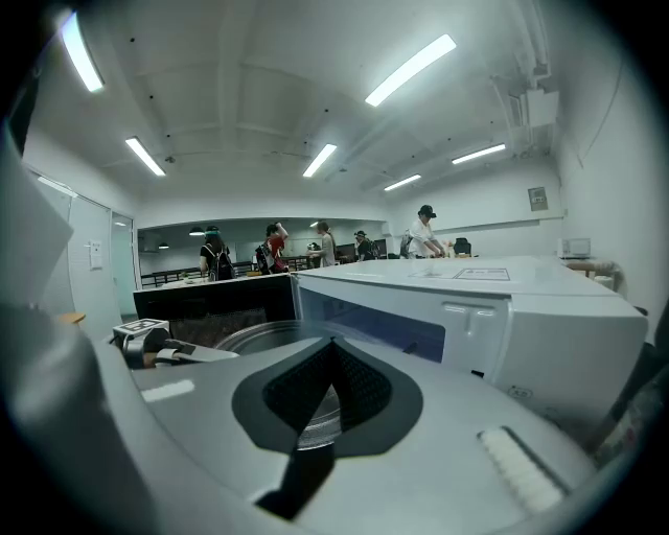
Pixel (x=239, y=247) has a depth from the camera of 14 ft.
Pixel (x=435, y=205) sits 15 ft from the camera.
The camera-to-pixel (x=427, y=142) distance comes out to 10 ft.
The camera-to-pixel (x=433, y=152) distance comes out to 11 ft.
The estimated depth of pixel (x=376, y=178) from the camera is 16 ft.
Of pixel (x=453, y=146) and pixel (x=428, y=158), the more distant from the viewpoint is pixel (x=428, y=158).
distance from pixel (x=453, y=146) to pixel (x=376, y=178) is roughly 9 ft
